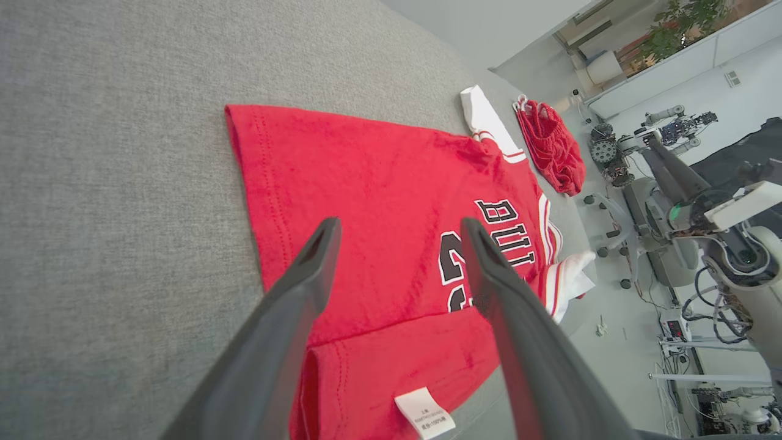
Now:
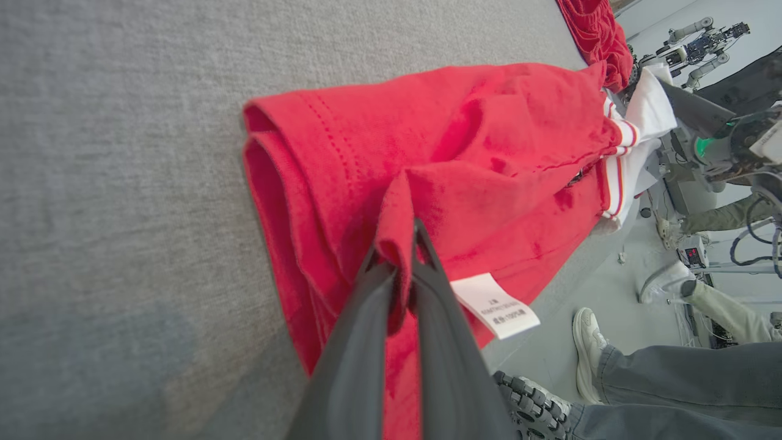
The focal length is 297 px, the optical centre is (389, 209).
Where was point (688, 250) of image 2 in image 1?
[670, 323]
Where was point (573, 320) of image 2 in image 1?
hidden
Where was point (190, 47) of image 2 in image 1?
[243, 252]
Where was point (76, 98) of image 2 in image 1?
[182, 294]
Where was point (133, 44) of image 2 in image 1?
[213, 256]
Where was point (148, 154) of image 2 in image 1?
[215, 320]
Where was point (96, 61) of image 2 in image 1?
[193, 270]
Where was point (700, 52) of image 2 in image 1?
[674, 135]
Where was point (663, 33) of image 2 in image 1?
[640, 115]
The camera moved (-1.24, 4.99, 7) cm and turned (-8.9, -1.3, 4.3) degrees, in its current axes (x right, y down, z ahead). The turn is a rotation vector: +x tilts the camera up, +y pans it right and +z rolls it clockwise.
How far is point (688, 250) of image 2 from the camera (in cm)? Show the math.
Match in image 1: (670, 323)
Lens distortion: too large to triangulate
Depth by eye ≈ 216.4 cm
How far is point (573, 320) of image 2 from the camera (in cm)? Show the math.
Match in image 1: hidden, so can't triangulate
Depth by eye ≈ 90.0 cm
